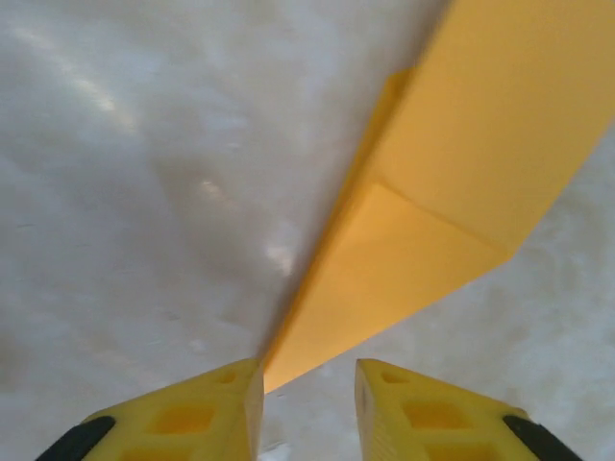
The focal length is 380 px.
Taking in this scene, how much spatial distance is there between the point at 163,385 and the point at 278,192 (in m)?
0.081

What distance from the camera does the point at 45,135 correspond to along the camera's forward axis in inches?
4.30

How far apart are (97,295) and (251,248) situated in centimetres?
5.3

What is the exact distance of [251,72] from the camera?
0.412 ft

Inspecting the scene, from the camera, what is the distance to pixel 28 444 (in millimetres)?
123

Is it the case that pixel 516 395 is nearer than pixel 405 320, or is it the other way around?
pixel 405 320

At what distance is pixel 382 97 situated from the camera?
0.144m

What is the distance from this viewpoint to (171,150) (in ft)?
0.399

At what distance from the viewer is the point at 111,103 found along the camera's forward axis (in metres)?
0.113

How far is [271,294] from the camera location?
144mm

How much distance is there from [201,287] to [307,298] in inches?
1.53

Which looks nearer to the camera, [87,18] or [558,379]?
[87,18]

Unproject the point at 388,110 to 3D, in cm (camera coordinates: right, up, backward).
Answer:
(3.1, 4.7, -14.4)

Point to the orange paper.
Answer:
[432,192]

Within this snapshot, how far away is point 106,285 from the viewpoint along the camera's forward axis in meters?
0.123

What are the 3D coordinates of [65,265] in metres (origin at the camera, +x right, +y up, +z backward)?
(-0.076, -0.010, -0.117)

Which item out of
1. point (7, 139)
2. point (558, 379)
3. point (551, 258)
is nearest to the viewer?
point (7, 139)

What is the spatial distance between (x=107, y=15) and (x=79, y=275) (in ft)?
0.258
